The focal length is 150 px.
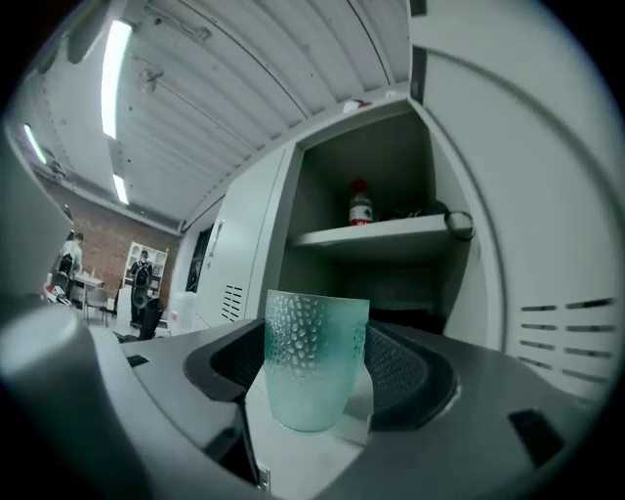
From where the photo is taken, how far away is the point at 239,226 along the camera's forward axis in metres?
0.30

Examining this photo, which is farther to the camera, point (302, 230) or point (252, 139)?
point (252, 139)

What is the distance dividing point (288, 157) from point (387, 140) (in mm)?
210

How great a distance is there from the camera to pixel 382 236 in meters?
0.18

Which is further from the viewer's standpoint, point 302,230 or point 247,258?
point 302,230

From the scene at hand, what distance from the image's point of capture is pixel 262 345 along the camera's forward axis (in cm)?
7.9

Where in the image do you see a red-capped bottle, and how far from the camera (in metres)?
(360, 206), 0.362 metres

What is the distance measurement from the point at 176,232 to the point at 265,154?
152.63 inches

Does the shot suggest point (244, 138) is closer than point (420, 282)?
No

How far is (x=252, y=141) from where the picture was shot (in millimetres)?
1287

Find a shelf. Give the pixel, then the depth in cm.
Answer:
(376, 231), 18.5 cm

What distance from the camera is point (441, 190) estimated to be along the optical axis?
0.20m

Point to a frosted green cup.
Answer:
(313, 360)

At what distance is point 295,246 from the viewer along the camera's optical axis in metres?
0.26

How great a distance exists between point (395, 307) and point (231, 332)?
0.48 meters

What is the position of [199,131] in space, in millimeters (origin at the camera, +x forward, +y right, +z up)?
(1093, -1215, 1271)

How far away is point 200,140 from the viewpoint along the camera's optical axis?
1.21 m

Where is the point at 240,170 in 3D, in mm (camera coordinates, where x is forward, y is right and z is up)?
(1590, -890, 977)

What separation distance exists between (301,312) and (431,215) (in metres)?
0.20

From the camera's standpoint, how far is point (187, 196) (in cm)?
226.1
